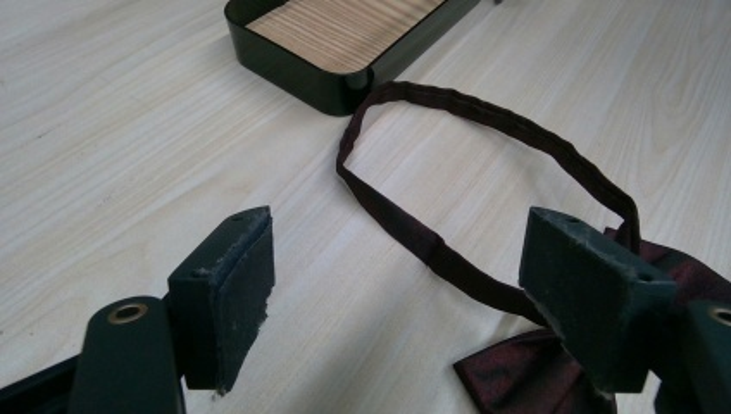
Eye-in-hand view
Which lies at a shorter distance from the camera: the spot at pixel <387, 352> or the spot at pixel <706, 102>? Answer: The spot at pixel <387, 352>
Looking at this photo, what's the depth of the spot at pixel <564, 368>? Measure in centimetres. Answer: 14.1 centimetres
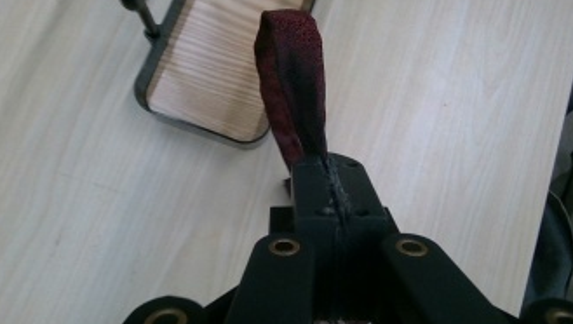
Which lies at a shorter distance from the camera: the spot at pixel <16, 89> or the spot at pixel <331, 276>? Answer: The spot at pixel <331, 276>
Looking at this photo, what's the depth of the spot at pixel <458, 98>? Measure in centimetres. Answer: 30.8 centimetres
